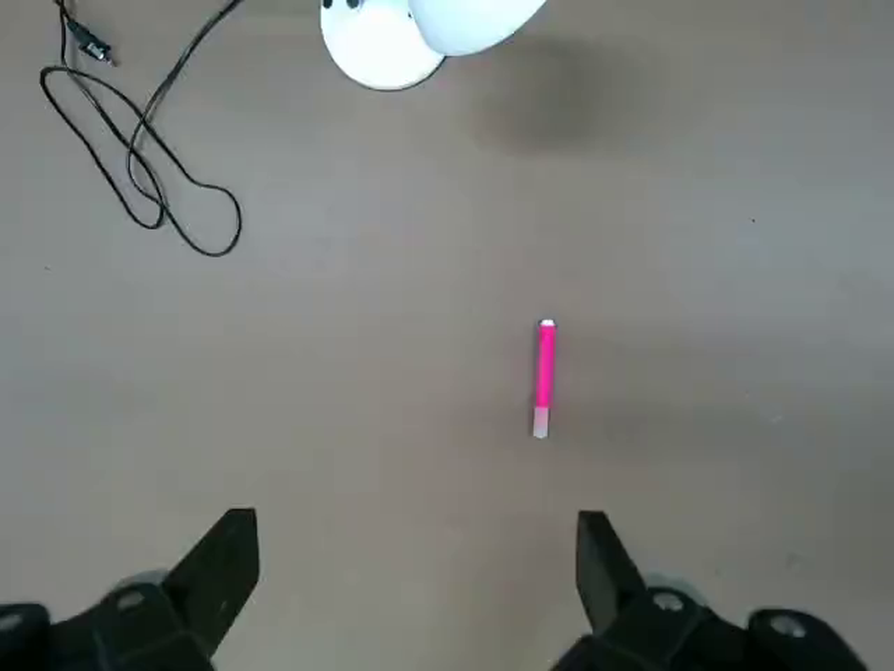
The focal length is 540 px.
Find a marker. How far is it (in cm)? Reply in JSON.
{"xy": [542, 379], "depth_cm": 59.5}
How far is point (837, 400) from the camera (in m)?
0.602
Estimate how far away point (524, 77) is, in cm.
57.0
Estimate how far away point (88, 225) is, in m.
0.605
